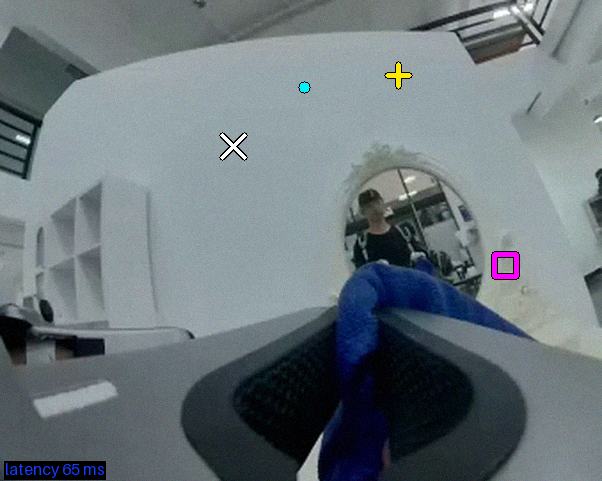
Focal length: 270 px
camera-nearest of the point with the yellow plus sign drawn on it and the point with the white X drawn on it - the point with the yellow plus sign drawn on it
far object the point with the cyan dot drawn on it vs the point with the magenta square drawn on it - the point with the cyan dot drawn on it
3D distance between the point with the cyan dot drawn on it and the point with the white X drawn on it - 43.4 centimetres
